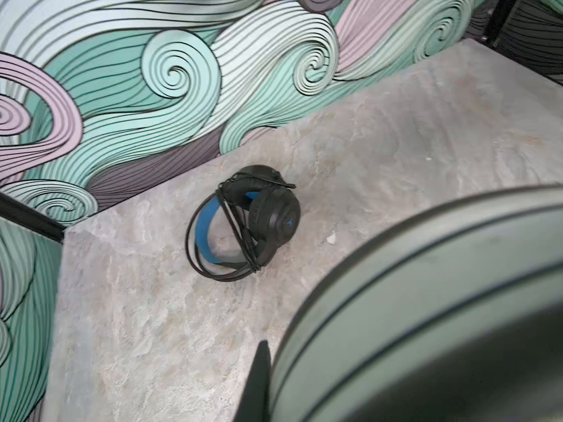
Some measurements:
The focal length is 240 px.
the blue inner headband depth from viewpoint ... 48cm
the black headphones width ... 23cm
the black headphones camera range ... 41cm
